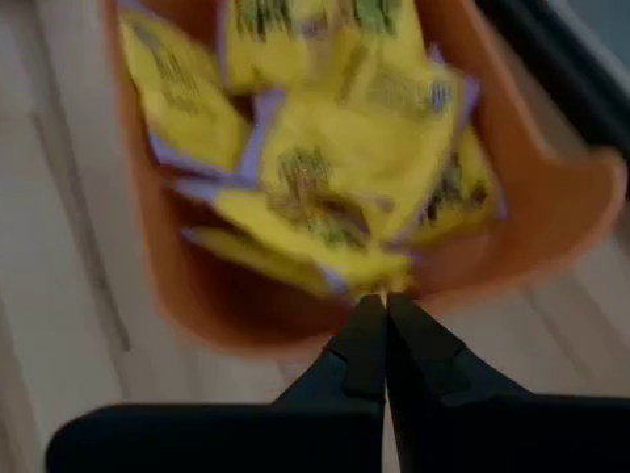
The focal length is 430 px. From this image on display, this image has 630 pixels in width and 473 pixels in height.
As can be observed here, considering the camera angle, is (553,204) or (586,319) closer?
(553,204)

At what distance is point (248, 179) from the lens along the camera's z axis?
0.539 feet

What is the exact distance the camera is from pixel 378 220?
16.7 cm

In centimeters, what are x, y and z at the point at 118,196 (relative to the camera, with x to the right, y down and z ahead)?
(-10.4, -2.1, 22.9)

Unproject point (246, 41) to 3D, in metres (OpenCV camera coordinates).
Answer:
(-0.029, -0.082, 0.179)

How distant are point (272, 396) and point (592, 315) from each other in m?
0.146

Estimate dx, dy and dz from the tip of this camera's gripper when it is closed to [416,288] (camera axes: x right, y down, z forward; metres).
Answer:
(0.028, 0.003, 0.070)

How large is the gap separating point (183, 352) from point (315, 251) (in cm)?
9.2

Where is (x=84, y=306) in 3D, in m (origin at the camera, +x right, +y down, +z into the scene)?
(-0.114, 0.035, 0.215)

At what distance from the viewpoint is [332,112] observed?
0.173 meters

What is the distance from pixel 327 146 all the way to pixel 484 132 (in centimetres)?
7.0

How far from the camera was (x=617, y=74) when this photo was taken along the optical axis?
195mm

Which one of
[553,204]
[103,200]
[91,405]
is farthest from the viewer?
[103,200]

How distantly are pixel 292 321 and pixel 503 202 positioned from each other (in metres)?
0.105

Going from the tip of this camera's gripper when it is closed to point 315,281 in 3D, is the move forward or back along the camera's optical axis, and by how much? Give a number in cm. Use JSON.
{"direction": "forward", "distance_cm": 5.1}

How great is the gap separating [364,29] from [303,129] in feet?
0.159

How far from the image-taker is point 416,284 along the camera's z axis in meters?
0.182

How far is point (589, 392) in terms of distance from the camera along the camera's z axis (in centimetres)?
17.4

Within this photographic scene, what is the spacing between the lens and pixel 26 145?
247mm

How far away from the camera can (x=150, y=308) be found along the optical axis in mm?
210

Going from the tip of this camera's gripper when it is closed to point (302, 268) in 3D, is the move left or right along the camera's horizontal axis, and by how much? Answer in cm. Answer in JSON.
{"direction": "left", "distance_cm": 1.9}

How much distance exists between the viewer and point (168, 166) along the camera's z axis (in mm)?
160

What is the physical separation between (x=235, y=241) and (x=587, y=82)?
0.580 feet

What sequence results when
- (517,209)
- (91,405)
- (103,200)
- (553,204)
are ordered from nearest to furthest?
(553,204) → (517,209) → (91,405) → (103,200)

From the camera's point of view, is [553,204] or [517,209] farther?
[517,209]

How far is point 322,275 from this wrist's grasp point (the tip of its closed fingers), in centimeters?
5.0
